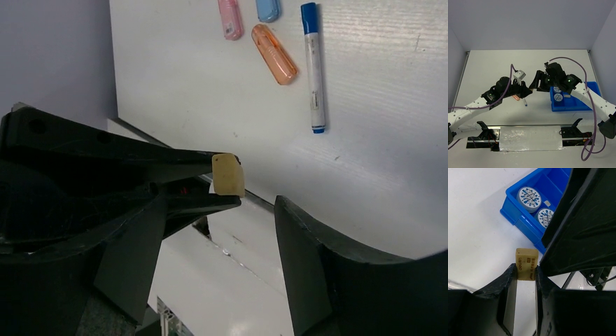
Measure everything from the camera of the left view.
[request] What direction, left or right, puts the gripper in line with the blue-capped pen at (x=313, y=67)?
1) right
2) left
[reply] 1
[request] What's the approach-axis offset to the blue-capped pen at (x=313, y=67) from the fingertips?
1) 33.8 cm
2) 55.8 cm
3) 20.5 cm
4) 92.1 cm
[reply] 3
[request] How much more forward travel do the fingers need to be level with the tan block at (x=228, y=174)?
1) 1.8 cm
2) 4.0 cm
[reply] 1
